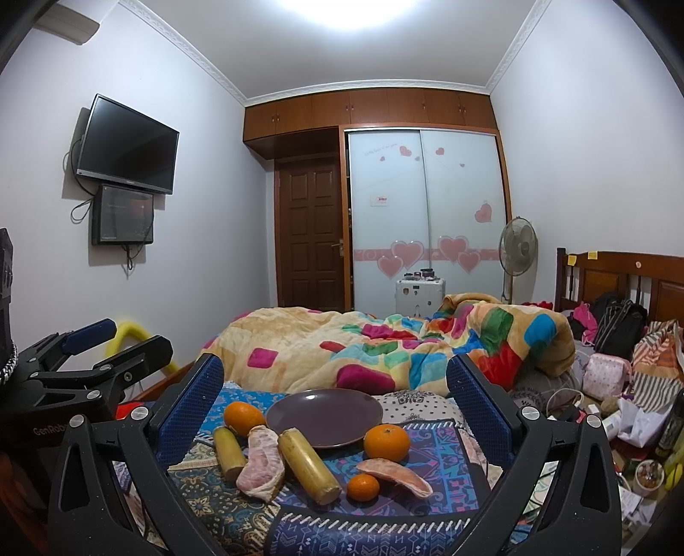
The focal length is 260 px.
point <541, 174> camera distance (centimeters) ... 135.5
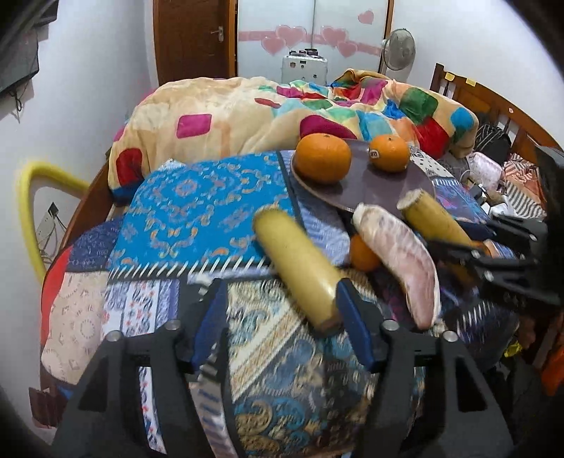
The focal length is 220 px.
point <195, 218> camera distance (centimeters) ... 22.0
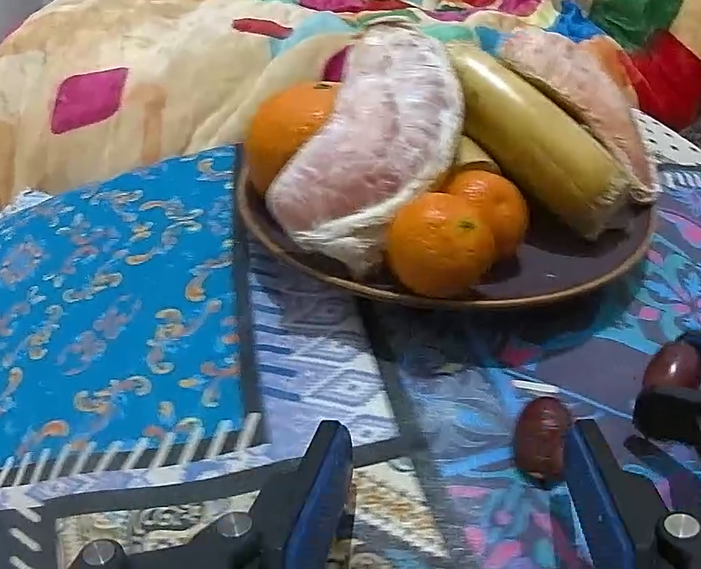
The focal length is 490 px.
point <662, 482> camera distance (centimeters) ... 11.7
